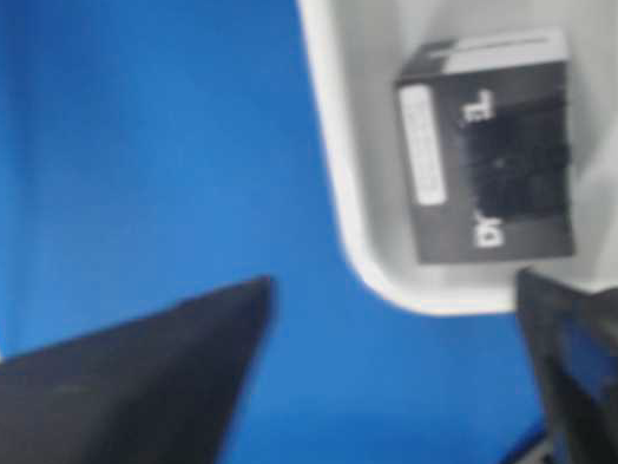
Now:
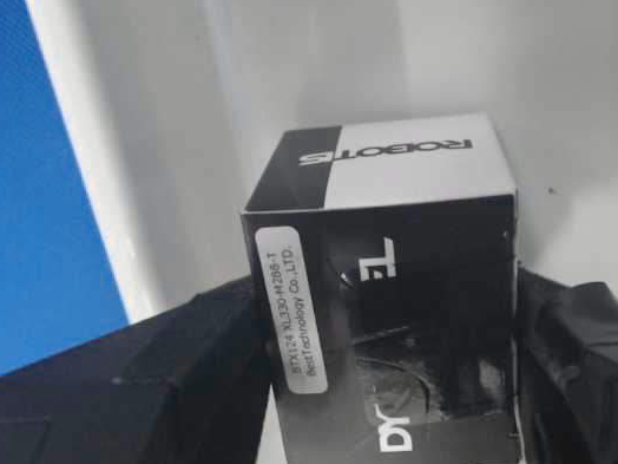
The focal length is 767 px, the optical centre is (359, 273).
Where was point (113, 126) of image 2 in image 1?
[332, 26]
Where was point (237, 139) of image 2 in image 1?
[401, 45]
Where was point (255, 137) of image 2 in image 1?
[414, 44]
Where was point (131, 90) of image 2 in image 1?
[340, 3]
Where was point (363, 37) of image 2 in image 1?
out of view
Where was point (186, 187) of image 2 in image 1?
[366, 78]
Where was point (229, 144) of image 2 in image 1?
[395, 49]
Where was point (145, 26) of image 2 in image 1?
out of view
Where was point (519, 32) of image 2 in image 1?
out of view
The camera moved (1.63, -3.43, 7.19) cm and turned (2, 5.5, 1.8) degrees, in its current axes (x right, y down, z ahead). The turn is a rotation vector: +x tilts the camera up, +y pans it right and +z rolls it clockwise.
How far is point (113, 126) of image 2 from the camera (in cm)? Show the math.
In image 1: (332, 26)
Lens distortion: small
Without the rotation = (332, 26) rotated by (-2, -5.5, -1.8) degrees = (251, 55)
Shift in x = 251 - 113 = 138 px
Pixels from centre = 251 - 359 = -108 px
Depth = (focal length · move right - pixels from centre · move ahead) / shift = (767 · 1.63 - (-108) · 7.19) / 138 = (1250.21 - (-776.52)) / 138 = 2026.73 / 138 = 14.7 cm
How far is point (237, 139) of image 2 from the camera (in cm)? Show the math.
In image 1: (401, 45)
Lens distortion: small
Without the rotation = (401, 45) rotated by (-2, -5.5, -1.8) degrees = (321, 74)
Shift in x = 321 - 237 = 84 px
Pixels from centre = 321 - 359 = -38 px
Depth = (focal length · move right - pixels from centre · move ahead) / shift = (767 · 1.63 - (-38) · 7.19) / 84 = (1250.21 - (-273.22)) / 84 = 1523.43 / 84 = 18.1 cm
